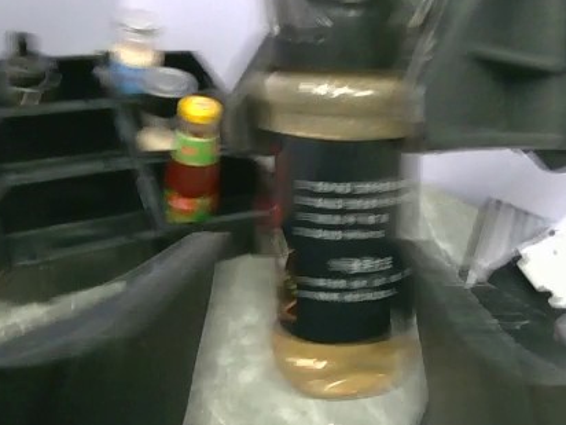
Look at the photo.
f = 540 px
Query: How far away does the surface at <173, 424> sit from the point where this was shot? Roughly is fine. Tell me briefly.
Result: 120 millimeters, roughly.
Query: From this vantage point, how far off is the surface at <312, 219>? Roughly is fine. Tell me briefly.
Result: The surface at <312, 219> sits about 128 millimeters away.
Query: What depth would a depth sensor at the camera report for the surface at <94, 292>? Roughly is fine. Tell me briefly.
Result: The camera is 608 millimeters from the surface at <94, 292>.
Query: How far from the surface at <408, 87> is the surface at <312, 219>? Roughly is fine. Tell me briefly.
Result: Best guess: 38 millimeters.
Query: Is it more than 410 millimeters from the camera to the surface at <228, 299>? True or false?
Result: True.
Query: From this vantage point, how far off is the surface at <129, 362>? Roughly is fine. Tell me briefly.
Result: The depth is 93 millimeters.
